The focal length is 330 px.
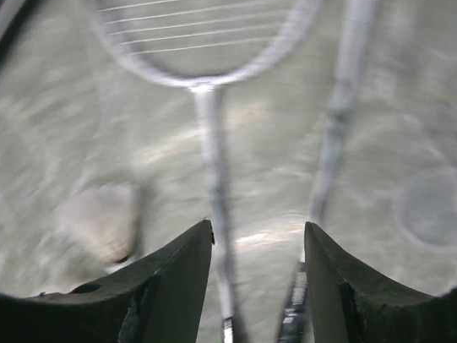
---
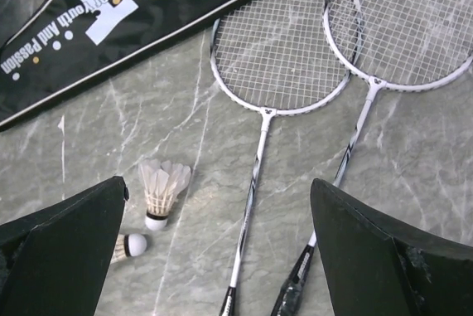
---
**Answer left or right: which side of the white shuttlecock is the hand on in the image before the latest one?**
right

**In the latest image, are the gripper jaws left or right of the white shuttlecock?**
right

